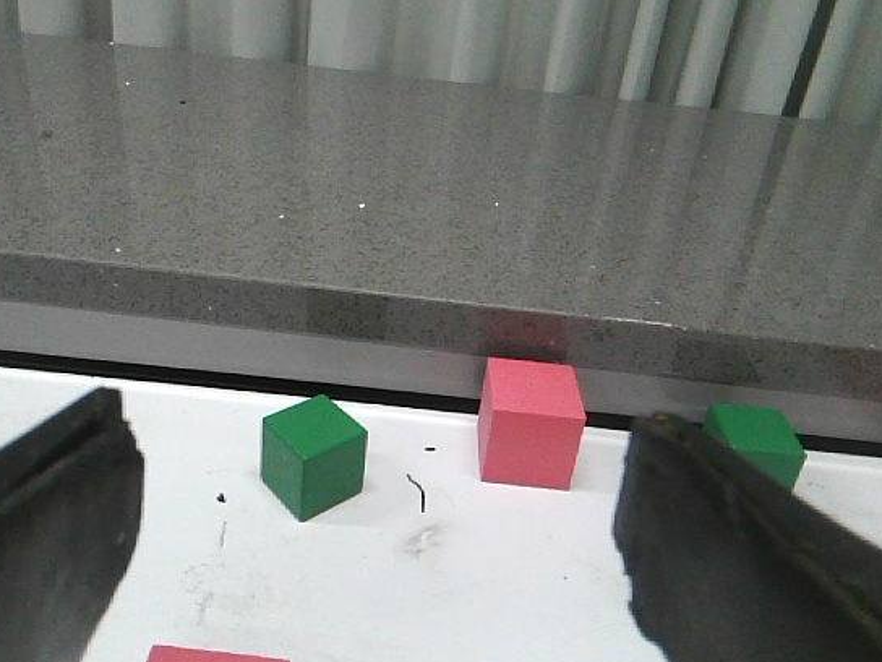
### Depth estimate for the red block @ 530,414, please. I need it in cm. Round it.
About 51 cm.

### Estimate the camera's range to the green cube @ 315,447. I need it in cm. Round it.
About 48 cm.

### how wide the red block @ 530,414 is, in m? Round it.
About 0.07 m.

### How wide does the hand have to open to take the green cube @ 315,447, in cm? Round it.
About 8 cm.

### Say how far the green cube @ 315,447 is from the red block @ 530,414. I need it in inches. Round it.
About 5 in.

